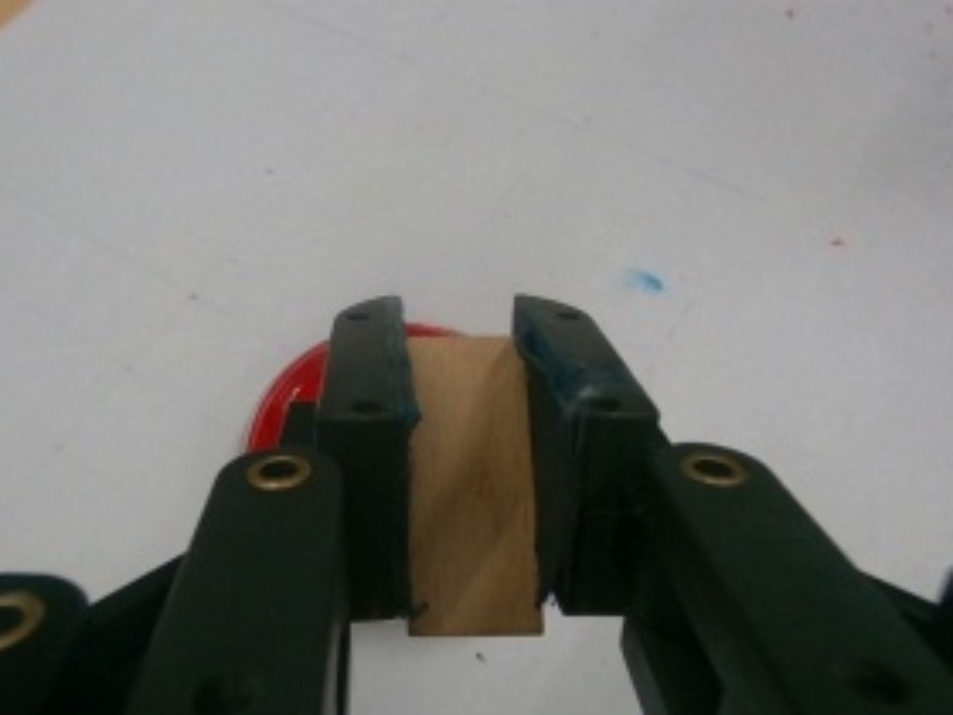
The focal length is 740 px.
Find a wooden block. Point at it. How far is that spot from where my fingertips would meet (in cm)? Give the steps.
Where the fingertips would meet: pixel (451, 377), depth: about 10.8 cm
Wooden block: pixel (471, 495), depth: about 9.7 cm
Forward = object depth - fingertip depth = 9.7 - 10.8 = -1.1 cm
Right of the fingertips: about 0.2 cm
Down from the fingertips: about 1.6 cm
Distance = sqrt(forward^2 + right^2 + down^2) = sqrt((-1.1)^2 + 0.2^2 + 1.6^2) = 2.0 cm
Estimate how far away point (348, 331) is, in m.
0.102
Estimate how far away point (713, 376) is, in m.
0.207
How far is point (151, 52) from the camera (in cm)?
28.0
